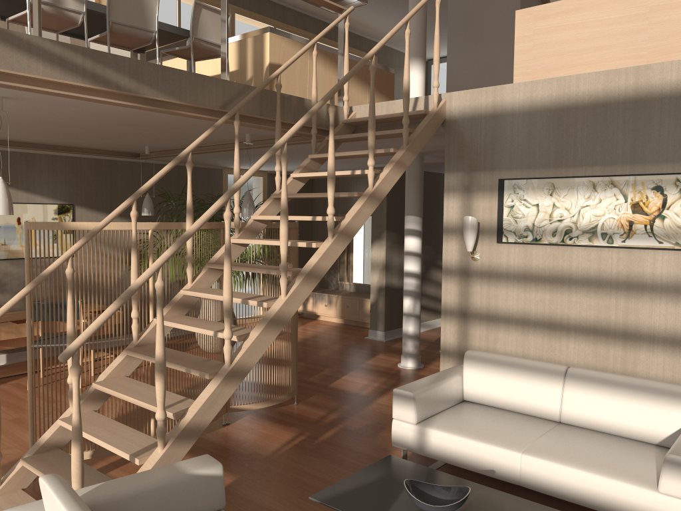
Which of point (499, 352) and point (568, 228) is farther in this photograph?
point (499, 352)

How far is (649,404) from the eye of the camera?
346 centimetres

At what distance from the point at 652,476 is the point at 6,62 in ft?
13.4

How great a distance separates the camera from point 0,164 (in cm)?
643

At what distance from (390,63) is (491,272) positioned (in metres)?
8.24

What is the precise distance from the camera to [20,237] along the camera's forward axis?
6623mm

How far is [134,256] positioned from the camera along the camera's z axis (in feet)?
12.3

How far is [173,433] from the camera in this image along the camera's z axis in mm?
2976

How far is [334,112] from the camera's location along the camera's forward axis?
3746mm

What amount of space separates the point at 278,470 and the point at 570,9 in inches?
152

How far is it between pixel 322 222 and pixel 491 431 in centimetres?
688

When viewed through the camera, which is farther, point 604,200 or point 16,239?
point 16,239

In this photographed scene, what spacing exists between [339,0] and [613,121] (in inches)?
176

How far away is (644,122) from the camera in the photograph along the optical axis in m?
3.84

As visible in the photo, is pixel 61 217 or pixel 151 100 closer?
pixel 151 100

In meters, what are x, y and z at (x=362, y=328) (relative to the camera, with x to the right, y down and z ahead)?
(0.34, 1.11, 8.96)

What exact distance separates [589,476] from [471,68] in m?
6.74

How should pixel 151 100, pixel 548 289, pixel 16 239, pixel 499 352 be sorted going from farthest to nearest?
pixel 16 239, pixel 499 352, pixel 548 289, pixel 151 100

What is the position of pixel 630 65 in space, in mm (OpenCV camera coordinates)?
(1997, -1306, 4057)

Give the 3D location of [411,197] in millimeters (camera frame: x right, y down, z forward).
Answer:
(790, -643, 6519)

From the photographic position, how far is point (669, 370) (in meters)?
3.81

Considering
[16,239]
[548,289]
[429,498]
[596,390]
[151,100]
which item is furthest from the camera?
[16,239]

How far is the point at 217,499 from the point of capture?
2625 millimetres
